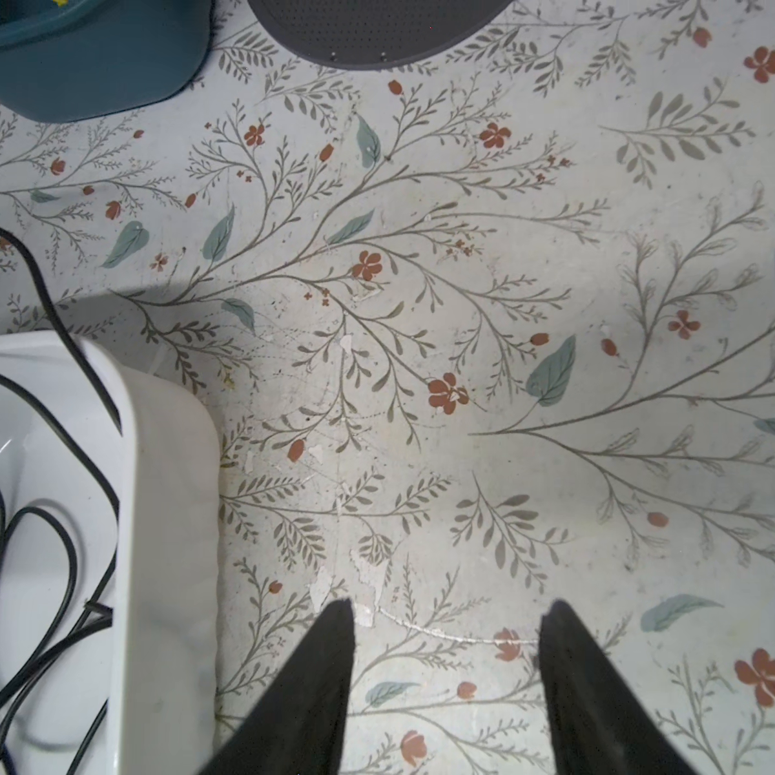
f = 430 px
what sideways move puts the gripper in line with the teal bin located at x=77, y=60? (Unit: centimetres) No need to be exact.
For the teal bin: 19 cm left.
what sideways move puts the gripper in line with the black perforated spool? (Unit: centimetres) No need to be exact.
For the black perforated spool: 6 cm left.
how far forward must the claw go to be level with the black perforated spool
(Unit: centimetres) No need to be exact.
Looks like 24 cm.
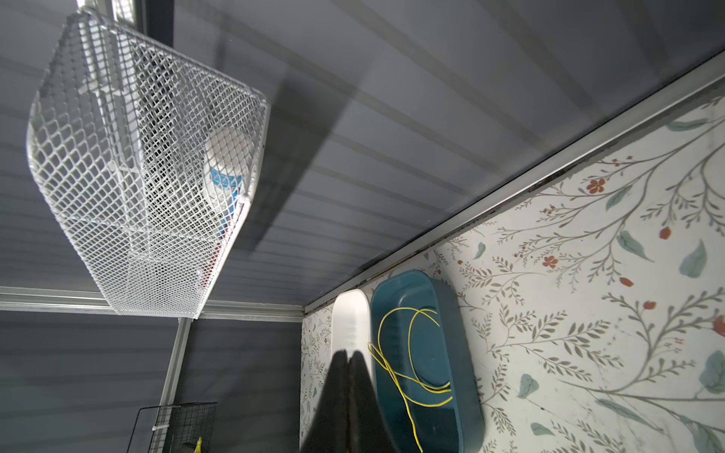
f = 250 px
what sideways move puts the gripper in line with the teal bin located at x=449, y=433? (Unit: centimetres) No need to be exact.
For the teal bin: 15 cm right.
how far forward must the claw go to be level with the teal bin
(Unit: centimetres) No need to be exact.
Looks like 14 cm.
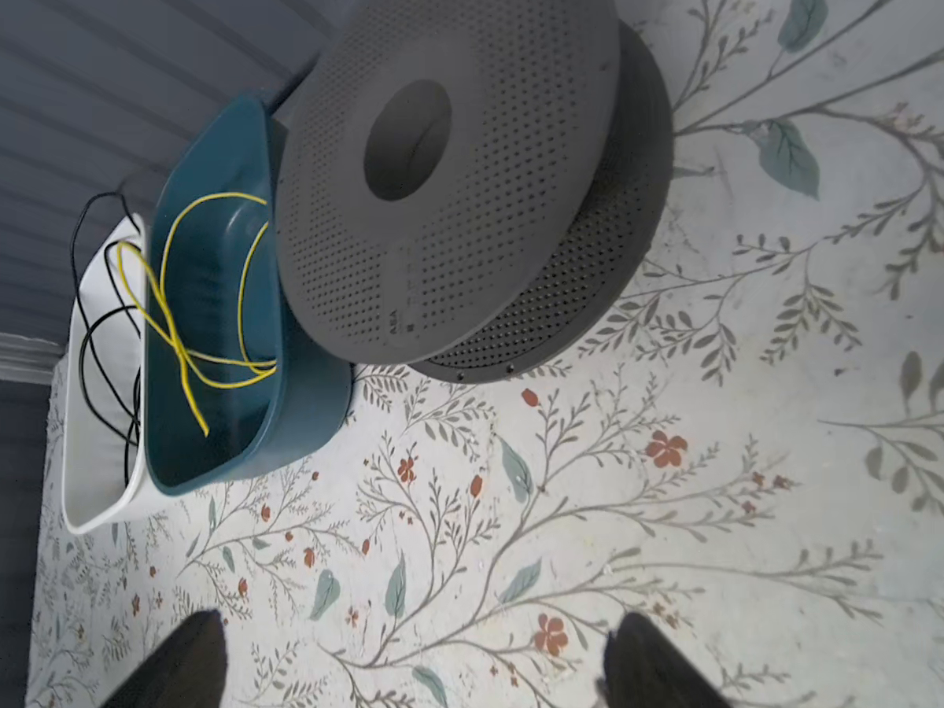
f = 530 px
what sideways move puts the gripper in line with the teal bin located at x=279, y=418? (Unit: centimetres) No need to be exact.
For the teal bin: 7 cm left.
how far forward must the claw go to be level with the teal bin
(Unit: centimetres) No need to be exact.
Looks like 17 cm.
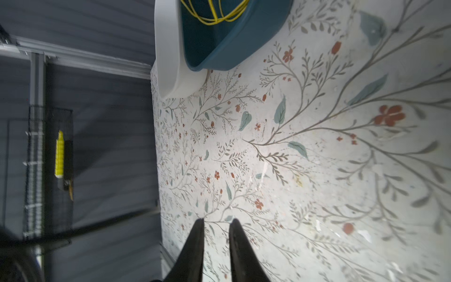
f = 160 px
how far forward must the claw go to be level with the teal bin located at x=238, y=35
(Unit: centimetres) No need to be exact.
Looks like 13 cm.
